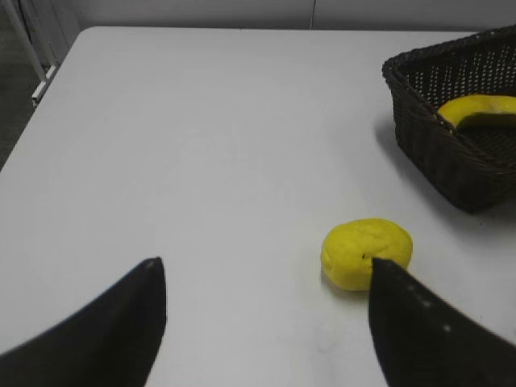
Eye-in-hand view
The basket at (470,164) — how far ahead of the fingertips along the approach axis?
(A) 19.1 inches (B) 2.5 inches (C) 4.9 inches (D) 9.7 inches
D
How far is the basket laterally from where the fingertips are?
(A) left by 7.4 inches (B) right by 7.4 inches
B
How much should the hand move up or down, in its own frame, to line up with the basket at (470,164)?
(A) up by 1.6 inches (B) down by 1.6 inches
B
